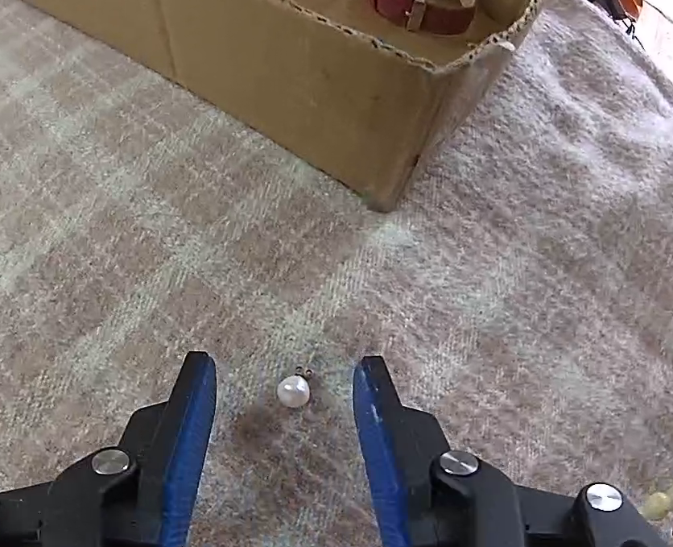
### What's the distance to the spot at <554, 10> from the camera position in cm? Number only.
27.7

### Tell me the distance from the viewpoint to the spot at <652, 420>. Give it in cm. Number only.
15.3

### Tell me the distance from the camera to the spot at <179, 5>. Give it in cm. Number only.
14.2

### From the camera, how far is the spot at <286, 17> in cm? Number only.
12.4

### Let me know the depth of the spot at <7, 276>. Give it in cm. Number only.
13.4

